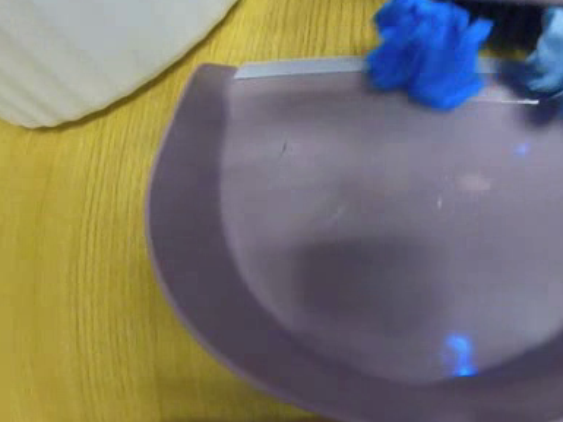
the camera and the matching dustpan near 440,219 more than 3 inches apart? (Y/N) Y
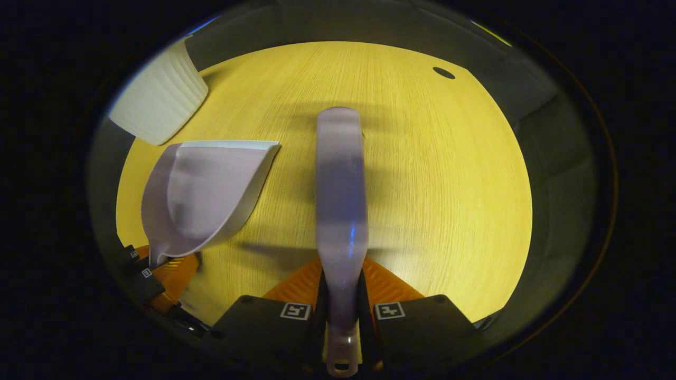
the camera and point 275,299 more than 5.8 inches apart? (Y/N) N
